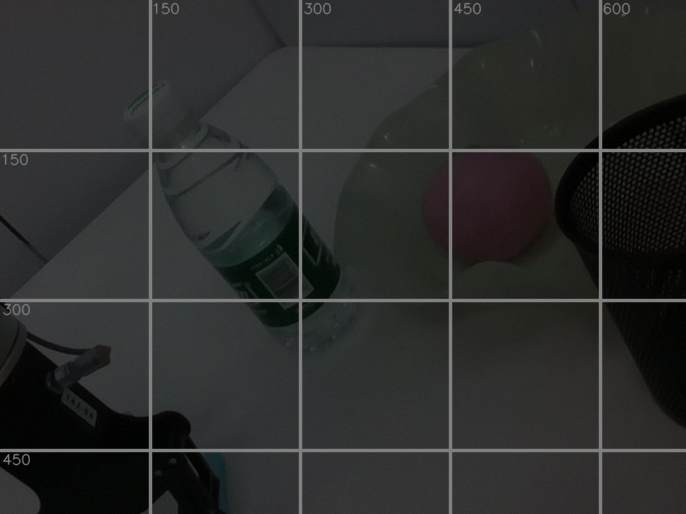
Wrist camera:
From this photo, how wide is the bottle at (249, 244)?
2.3 inches.
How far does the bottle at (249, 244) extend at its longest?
7.1 inches.
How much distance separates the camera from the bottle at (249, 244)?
17.4 inches.
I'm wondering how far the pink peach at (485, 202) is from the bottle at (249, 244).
4.9 inches.
